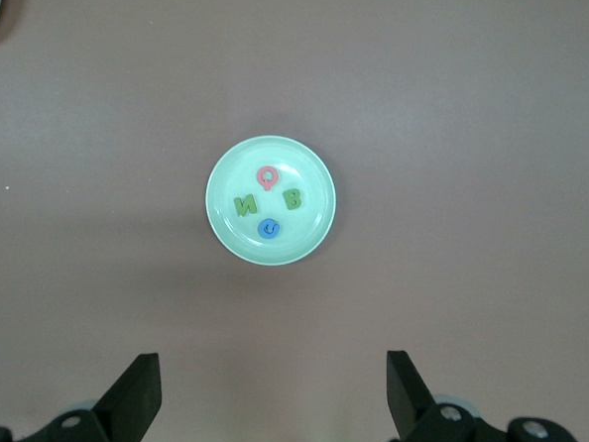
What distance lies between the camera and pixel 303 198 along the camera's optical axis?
23.68 inches

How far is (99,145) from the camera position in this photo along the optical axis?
608mm

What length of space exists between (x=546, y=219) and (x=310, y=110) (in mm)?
408

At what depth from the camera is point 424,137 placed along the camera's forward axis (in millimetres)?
586

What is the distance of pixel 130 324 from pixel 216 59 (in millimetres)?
455

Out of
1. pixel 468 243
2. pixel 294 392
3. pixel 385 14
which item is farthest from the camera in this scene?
pixel 294 392

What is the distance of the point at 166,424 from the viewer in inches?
26.49

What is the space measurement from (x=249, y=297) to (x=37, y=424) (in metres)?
0.452

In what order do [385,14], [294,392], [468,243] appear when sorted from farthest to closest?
[294,392] → [468,243] → [385,14]

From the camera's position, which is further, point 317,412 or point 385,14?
point 317,412

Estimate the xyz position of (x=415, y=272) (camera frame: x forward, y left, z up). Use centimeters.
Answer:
(61.6, -19.6, -8.2)

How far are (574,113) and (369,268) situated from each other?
390 mm

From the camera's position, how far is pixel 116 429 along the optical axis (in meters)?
0.116

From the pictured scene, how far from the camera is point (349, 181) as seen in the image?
1.970 ft

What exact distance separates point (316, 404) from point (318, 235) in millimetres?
299

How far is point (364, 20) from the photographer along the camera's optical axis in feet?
1.855

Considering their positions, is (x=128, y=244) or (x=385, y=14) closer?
(x=385, y=14)

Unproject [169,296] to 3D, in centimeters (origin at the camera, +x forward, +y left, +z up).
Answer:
(63.9, 20.8, -12.6)

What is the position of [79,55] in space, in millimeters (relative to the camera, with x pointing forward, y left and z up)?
(590, 332, 257)

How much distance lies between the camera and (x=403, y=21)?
22.18 inches

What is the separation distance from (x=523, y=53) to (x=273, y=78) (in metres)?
0.376

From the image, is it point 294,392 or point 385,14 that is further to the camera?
point 294,392

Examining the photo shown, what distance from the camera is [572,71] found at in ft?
1.846
